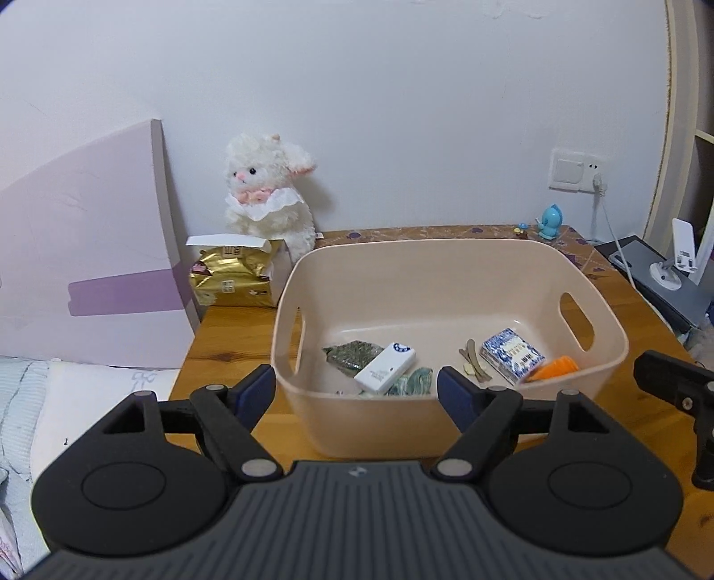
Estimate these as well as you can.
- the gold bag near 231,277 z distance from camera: 464 mm
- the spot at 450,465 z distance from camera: 61 mm
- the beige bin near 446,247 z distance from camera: 364 mm
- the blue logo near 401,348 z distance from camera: 338 mm
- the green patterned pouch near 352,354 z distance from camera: 358 mm
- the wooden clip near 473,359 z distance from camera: 365 mm
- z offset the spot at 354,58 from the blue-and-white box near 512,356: 143 mm
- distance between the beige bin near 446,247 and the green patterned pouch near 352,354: 158 mm
